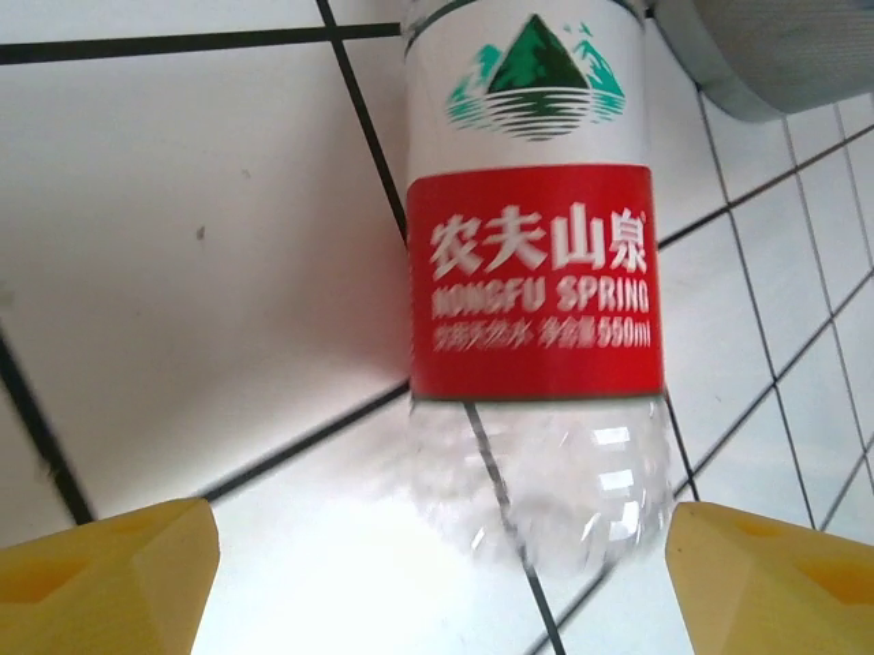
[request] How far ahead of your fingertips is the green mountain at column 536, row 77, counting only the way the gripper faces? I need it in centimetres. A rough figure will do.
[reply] Still 6 centimetres.
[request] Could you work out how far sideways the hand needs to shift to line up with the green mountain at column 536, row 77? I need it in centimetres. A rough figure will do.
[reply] 2 centimetres to the right or so.
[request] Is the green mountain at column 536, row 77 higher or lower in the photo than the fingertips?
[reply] The green mountain at column 536, row 77 is higher in the photo.
